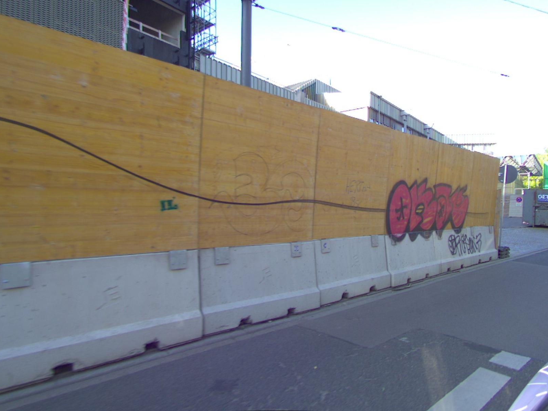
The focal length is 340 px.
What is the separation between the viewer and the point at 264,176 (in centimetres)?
472

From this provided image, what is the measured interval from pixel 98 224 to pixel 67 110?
1079 mm

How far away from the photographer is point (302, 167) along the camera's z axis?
514cm

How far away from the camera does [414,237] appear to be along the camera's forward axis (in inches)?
287

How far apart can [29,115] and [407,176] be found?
6.35 m

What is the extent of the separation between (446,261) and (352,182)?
3824 millimetres

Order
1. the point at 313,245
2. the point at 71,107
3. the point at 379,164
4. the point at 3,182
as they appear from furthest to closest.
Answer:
1. the point at 379,164
2. the point at 313,245
3. the point at 71,107
4. the point at 3,182

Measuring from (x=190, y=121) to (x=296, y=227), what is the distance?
2.16 metres

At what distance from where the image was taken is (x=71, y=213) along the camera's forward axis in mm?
3283

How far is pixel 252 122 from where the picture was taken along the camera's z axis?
4.53m

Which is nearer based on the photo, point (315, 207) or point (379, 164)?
point (315, 207)

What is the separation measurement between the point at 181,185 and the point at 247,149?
102 cm

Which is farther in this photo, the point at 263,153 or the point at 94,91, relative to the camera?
the point at 263,153

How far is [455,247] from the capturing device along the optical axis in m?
8.57

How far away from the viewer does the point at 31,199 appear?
10.1ft

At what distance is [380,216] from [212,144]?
373 centimetres

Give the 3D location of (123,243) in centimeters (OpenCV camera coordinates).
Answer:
(-158, 38, 358)

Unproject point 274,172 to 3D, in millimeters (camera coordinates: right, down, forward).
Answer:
(14, -449, 4820)

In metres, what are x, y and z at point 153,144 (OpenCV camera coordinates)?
(-1.33, -0.65, 3.75)

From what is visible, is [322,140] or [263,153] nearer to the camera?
[263,153]

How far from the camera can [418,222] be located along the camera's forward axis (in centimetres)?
742

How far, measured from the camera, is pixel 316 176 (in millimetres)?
5361

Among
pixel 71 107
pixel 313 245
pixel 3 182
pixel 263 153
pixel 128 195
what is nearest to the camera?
pixel 3 182
